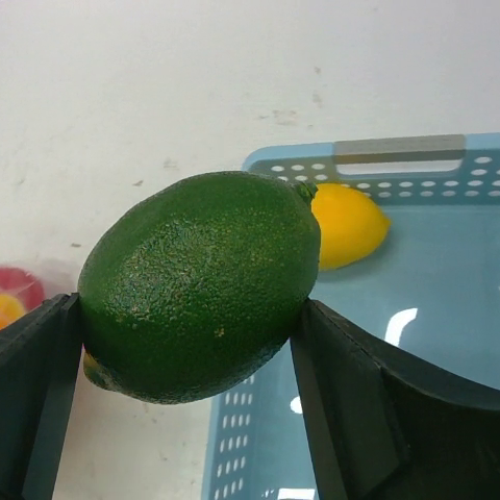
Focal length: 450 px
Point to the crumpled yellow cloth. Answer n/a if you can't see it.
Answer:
n/a
